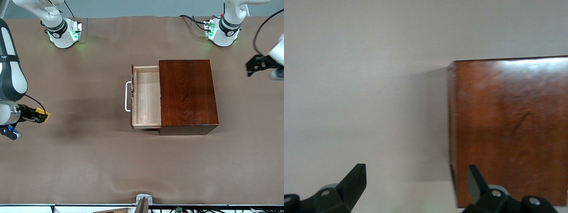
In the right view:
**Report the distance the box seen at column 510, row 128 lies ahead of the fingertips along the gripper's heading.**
around 21.0 centimeters

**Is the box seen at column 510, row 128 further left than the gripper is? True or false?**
false

